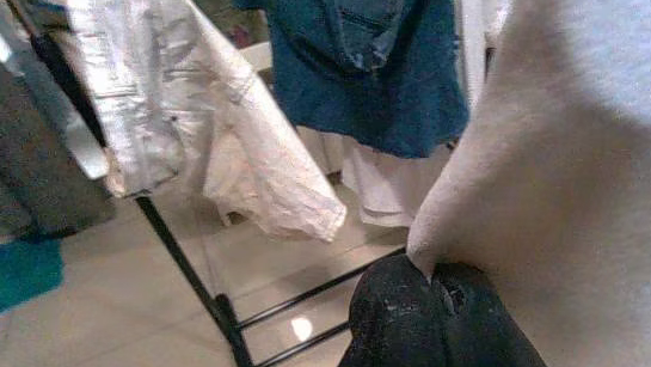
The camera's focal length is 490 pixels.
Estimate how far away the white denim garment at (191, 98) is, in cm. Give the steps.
Physical size ≈ 21.5 cm
Opposite edges: (109, 153), (247, 62)
Size in pixels = √((247 - 109)² + (153 - 62)²) = 165 px
Distance from the camera = focal length · physical size / size in pixels = 490 · 21.5 / 165 = 63.8 cm
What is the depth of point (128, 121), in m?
0.62
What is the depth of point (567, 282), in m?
0.09
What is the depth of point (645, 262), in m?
0.08
